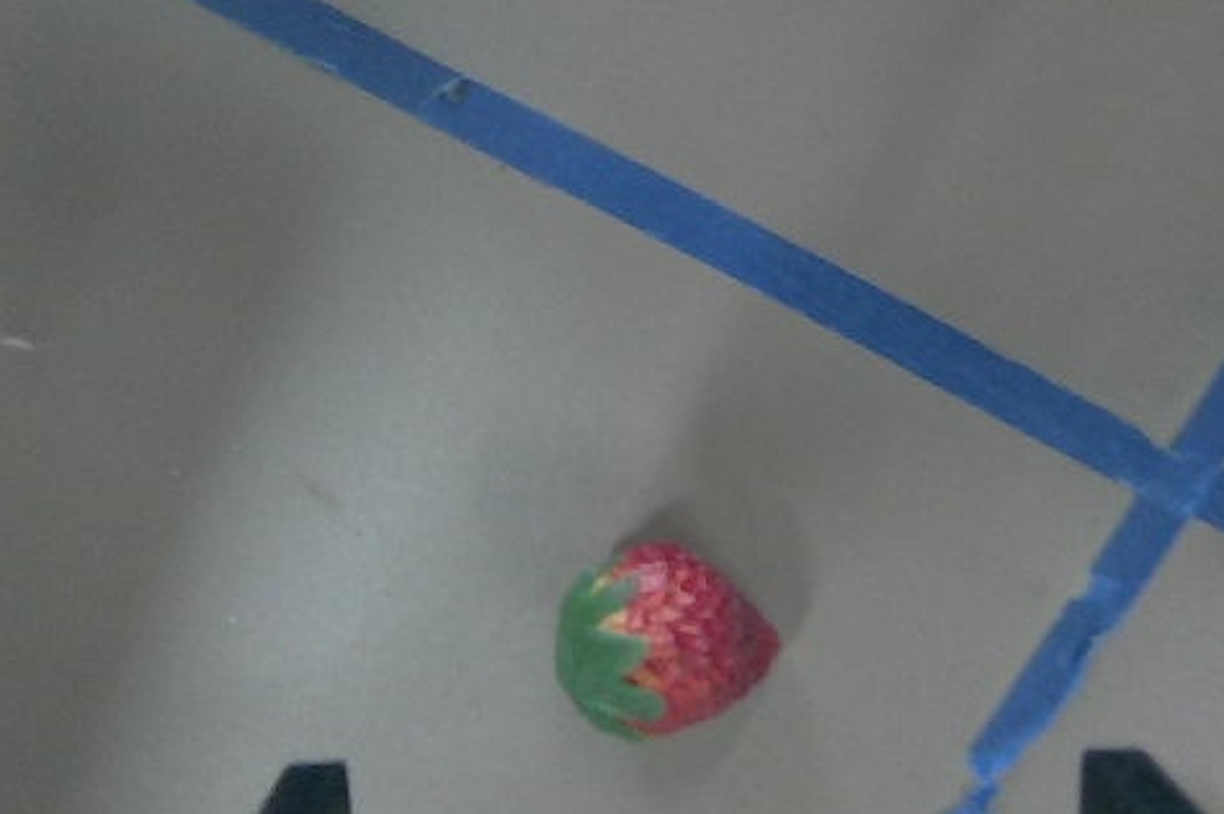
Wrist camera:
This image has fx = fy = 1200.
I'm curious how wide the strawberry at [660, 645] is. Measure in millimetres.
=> 31 millimetres
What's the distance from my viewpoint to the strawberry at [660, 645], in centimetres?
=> 18.3 centimetres
